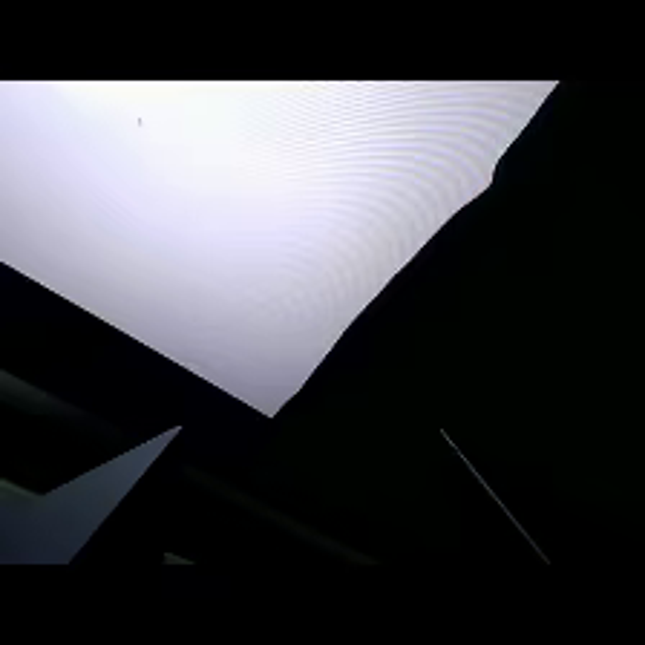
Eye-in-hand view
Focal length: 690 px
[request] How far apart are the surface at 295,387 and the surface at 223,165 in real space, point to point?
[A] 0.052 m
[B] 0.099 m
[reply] B
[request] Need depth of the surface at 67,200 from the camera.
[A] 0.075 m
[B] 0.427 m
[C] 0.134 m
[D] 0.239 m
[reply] D
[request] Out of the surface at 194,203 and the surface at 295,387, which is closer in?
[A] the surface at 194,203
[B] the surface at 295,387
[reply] A
